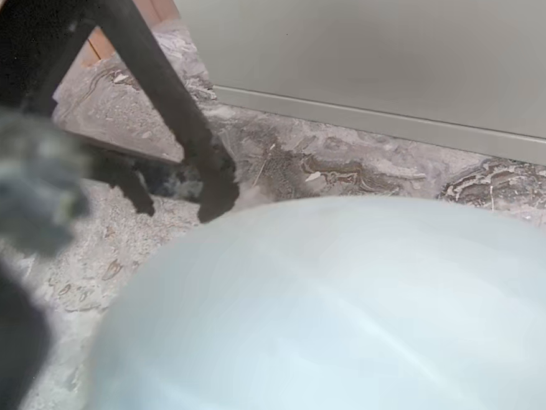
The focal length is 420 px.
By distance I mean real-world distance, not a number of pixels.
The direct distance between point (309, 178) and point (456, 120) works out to 12 cm.
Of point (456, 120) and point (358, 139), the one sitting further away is point (358, 139).
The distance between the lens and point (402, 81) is 28 cm.
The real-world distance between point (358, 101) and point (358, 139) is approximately 3 cm.
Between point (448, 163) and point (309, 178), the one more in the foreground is point (448, 163).
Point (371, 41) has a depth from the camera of 27 cm.
